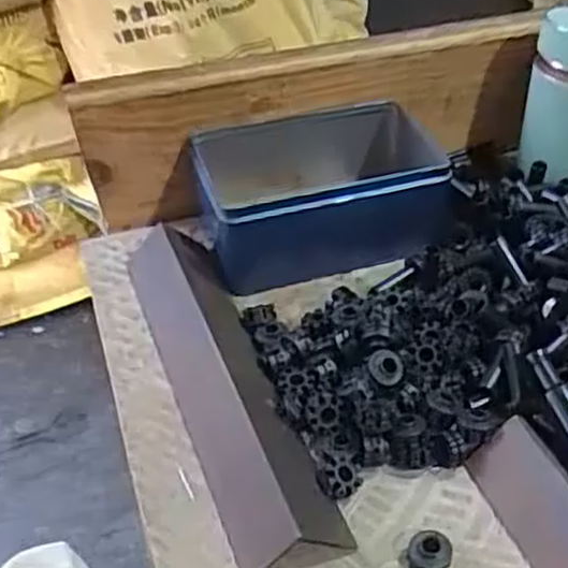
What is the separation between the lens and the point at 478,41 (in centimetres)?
53.2

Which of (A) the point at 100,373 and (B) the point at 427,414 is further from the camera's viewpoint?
(A) the point at 100,373

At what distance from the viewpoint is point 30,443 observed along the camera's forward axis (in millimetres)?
1503

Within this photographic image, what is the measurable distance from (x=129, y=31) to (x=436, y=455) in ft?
4.317

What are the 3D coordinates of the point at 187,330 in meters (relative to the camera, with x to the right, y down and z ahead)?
(-0.053, 0.026, 0.440)

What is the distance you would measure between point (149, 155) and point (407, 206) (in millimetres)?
169

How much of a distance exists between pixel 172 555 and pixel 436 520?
0.118 metres

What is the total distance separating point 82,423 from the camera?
152.0cm

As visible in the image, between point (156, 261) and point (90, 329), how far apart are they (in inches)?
52.78

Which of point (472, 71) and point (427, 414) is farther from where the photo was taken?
point (472, 71)

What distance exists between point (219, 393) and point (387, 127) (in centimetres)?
24.9

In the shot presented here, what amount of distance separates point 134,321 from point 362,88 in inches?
8.47

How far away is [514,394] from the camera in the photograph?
380mm

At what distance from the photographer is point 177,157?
1.709ft

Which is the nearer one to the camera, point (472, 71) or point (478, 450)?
point (478, 450)

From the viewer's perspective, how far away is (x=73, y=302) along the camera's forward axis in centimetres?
180.5

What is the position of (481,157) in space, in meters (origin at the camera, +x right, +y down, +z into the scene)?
(0.153, -0.098, 0.599)

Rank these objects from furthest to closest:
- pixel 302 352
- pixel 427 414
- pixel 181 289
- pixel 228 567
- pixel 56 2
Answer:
pixel 56 2
pixel 181 289
pixel 302 352
pixel 427 414
pixel 228 567

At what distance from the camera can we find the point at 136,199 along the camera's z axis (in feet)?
1.761

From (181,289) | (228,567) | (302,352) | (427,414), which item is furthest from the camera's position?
(181,289)

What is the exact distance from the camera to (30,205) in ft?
5.417

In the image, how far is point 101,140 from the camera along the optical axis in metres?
0.503

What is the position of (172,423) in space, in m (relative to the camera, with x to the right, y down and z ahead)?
(-0.057, 0.072, 0.406)
